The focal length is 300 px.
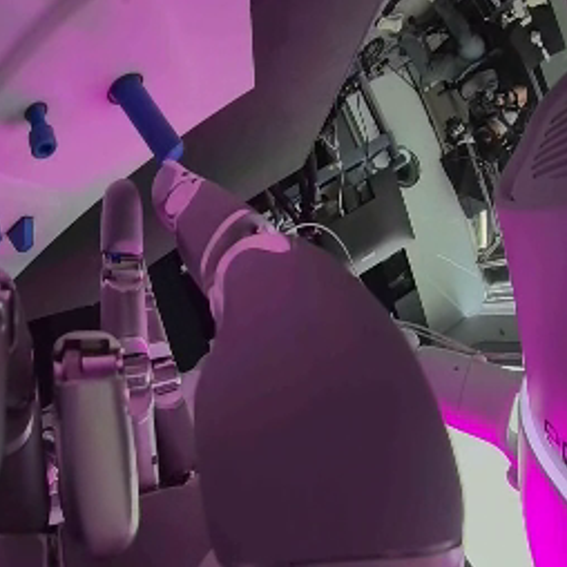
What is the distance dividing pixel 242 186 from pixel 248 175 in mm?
40

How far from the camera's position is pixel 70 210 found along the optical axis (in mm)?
211

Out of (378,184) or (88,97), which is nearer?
(88,97)

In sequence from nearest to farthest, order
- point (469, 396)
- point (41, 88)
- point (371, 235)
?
point (41, 88), point (469, 396), point (371, 235)

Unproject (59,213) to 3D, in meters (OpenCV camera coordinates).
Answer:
(-0.181, -0.051, 0.199)

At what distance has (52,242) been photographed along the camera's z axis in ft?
0.77

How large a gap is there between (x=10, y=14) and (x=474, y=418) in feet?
1.83

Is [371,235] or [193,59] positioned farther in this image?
[371,235]

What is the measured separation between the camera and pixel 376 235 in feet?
4.99

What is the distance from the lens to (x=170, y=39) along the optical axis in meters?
0.14

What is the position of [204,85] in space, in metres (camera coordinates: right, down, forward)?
(-0.052, -0.116, 0.197)

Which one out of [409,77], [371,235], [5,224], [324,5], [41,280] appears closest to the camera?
[5,224]

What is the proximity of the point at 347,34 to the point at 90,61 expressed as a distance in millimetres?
232

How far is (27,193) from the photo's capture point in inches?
5.74

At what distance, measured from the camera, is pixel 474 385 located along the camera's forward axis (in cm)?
40.0

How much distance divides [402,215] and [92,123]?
5.093ft

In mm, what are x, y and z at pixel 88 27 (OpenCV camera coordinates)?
(-75, -88, 90)

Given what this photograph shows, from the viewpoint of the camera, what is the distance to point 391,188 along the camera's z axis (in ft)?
4.99

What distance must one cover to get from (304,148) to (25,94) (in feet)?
1.66

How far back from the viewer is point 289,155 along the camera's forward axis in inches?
21.08

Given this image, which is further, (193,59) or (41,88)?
(193,59)

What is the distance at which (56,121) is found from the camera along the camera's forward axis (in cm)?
11.9

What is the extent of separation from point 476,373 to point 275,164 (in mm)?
428
